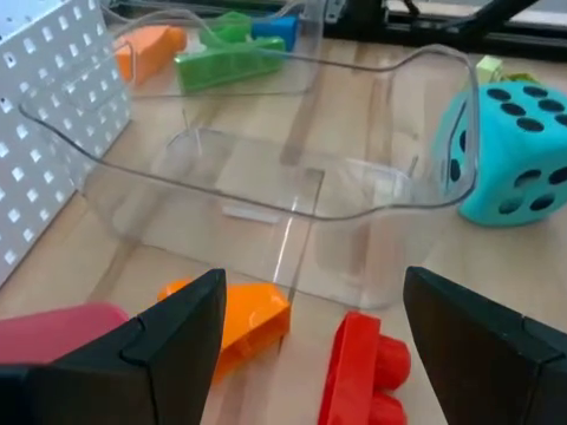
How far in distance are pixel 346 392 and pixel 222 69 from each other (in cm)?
36.3

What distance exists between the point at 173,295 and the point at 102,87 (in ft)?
1.029

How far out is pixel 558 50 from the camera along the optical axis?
0.474 metres

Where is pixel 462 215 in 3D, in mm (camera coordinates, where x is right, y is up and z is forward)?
(141, -2, 301)

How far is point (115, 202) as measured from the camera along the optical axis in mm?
283

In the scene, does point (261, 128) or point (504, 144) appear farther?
point (261, 128)

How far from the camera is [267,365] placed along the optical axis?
0.220m

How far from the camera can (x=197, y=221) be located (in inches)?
11.62

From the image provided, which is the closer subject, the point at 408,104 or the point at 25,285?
the point at 25,285

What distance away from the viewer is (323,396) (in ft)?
0.652

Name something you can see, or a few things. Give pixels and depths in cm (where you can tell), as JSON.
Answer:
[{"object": "clear plastic bin", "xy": [255, 165]}, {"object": "orange brick", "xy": [252, 318], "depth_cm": 20.8}, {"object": "red brick", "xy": [366, 368], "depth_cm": 18.7}]

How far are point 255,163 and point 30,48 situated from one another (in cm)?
18.3

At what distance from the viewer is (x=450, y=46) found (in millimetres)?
500

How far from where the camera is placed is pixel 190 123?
0.387 metres

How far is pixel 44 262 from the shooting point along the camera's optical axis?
268 mm

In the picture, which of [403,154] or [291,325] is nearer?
[291,325]

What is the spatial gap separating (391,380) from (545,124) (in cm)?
19.2

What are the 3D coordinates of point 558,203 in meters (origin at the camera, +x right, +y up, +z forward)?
(0.200, 0.006, 0.276)
